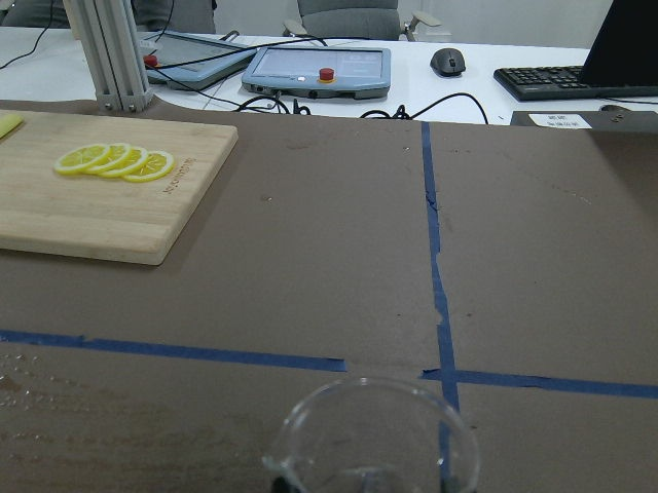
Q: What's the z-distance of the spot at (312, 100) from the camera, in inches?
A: Around 36.2 in.
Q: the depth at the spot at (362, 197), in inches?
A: The depth is 19.5 in.
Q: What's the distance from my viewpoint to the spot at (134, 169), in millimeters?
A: That's 486 mm.
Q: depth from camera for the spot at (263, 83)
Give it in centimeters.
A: 93.2 cm.
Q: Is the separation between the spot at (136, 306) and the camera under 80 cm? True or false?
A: true
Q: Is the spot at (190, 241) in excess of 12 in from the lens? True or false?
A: true
